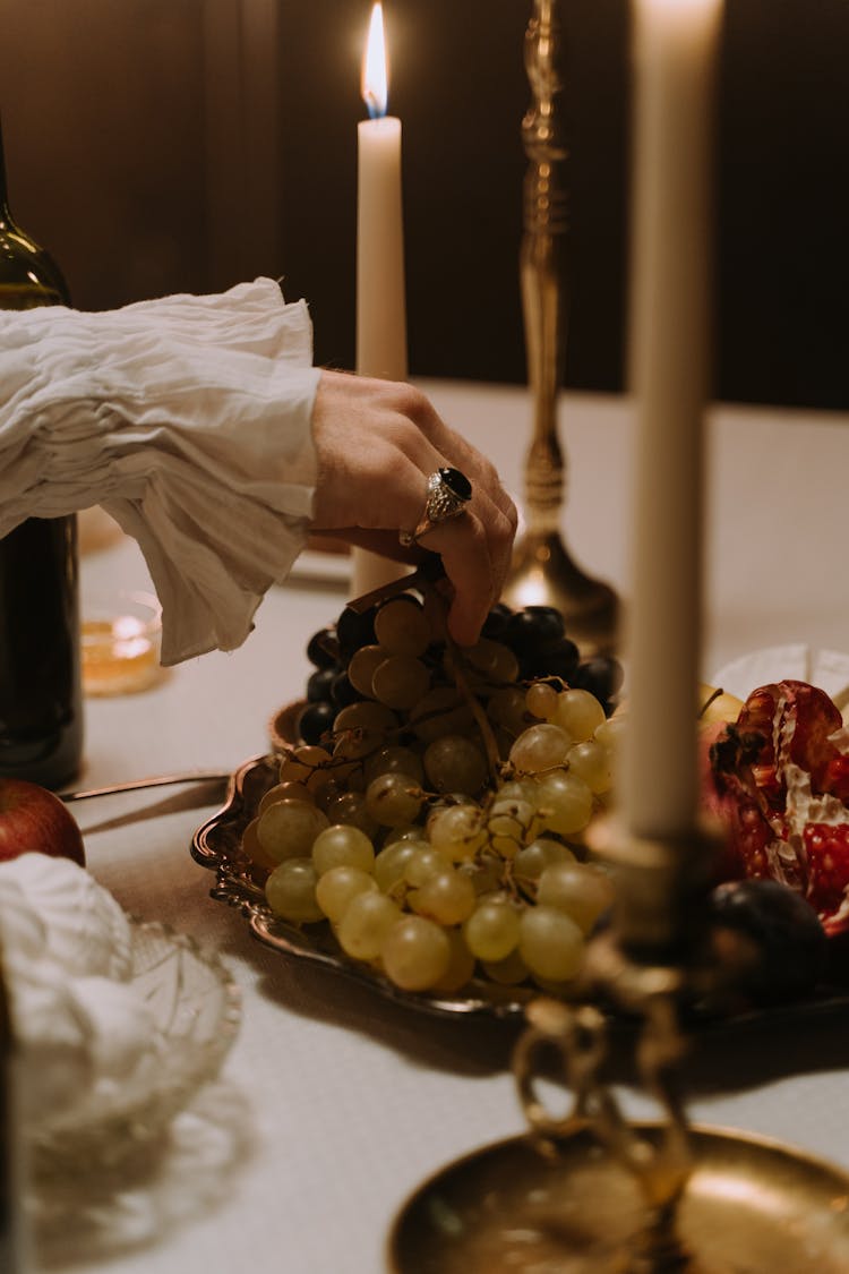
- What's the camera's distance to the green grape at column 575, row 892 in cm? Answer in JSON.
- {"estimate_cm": 68.7}
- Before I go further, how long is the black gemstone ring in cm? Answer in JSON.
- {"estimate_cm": 3.2}
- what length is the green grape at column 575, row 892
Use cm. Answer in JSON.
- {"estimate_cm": 2.3}
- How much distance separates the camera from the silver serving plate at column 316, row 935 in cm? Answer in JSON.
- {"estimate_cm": 73.8}
